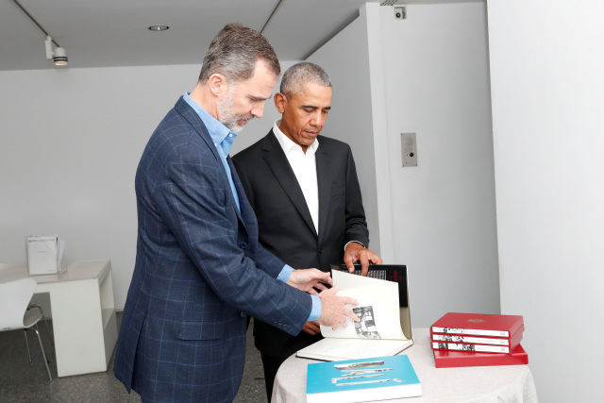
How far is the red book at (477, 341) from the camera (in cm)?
166.0
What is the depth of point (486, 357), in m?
1.635
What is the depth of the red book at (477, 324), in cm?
169.9
